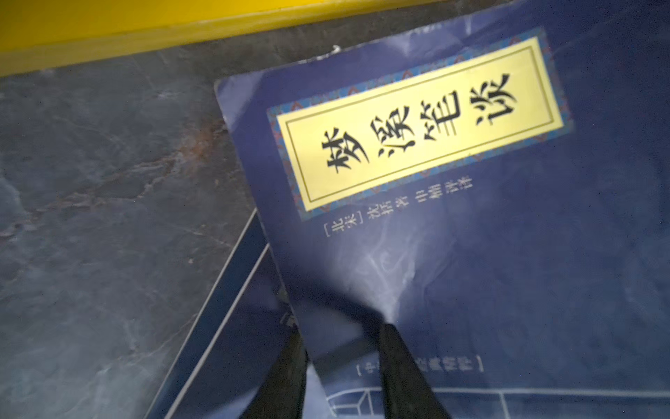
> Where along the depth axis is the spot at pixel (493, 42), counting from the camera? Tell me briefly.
The z-distance from the camera to the spot at pixel (493, 42) is 8.2 centimeters.
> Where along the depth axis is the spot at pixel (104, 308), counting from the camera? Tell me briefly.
The z-distance from the camera to the spot at pixel (104, 308) is 9.5 centimeters.
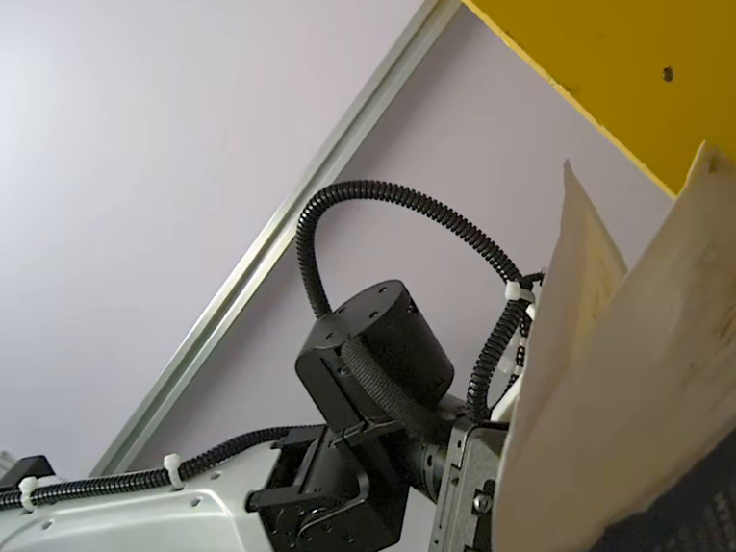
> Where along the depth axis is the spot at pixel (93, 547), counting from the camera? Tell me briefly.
The z-distance from the camera to the spot at pixel (93, 547) is 42.2 centimeters.
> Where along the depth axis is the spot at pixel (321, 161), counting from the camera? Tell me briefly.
The z-distance from the camera to the spot at pixel (321, 161) is 68.1 centimeters.
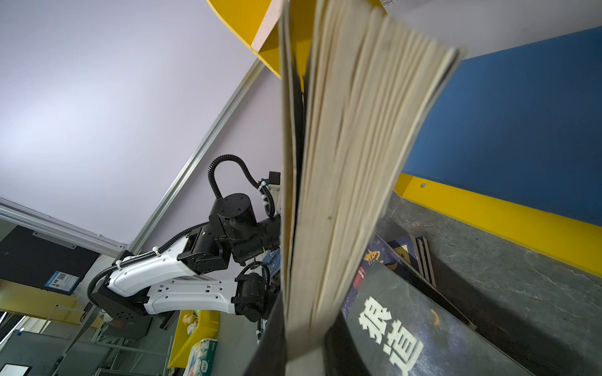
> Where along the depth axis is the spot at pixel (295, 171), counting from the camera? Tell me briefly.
The z-distance from the camera to the spot at pixel (295, 171) is 6.2 centimeters.
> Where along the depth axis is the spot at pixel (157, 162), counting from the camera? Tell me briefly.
The z-distance from the camera to the spot at pixel (157, 162) is 65.5 centimeters.
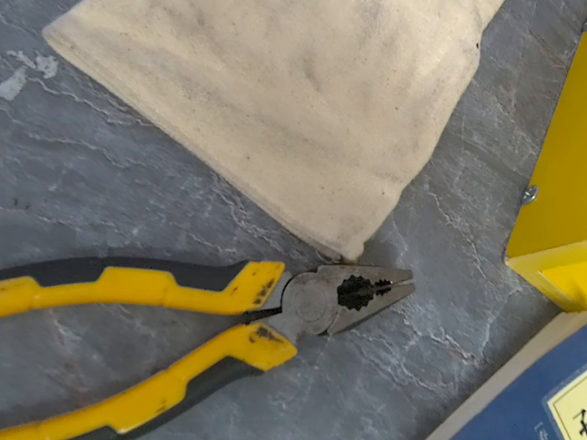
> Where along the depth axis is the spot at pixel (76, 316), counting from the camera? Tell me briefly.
The z-distance from the camera to the spot at pixel (76, 316) is 16.7 centimeters.
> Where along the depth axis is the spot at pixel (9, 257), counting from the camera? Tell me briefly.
The z-distance from the camera to the spot at pixel (9, 257) is 16.6 centimeters.
